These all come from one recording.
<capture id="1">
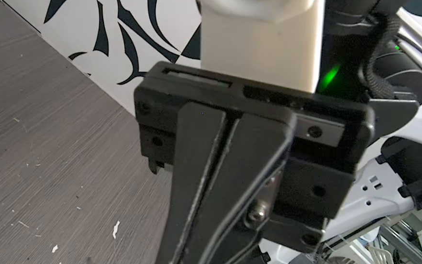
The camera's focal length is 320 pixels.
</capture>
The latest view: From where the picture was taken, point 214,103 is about 137 mm away.
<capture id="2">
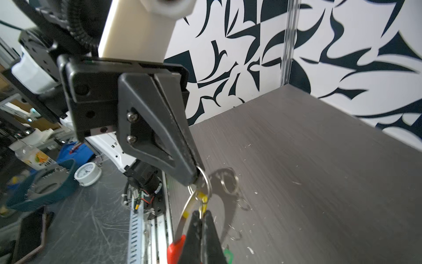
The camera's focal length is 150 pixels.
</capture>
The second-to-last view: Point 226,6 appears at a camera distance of 102 mm.
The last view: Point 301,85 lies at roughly 739 mm from the camera.
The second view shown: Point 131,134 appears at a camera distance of 117 mm.
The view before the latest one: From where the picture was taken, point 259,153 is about 123 mm away.
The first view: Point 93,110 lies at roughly 684 mm from the camera.
